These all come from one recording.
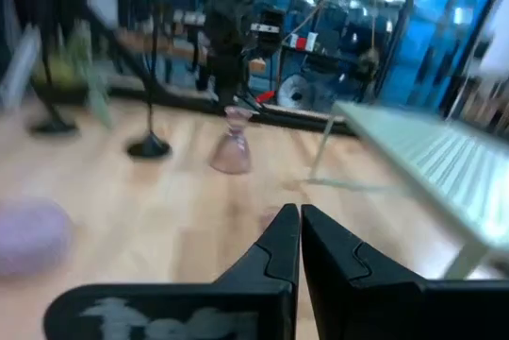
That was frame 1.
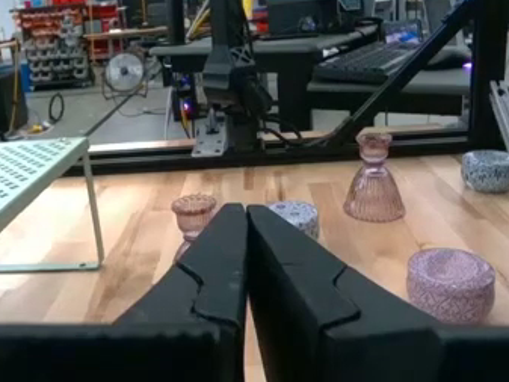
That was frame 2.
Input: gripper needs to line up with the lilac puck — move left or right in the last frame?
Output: right
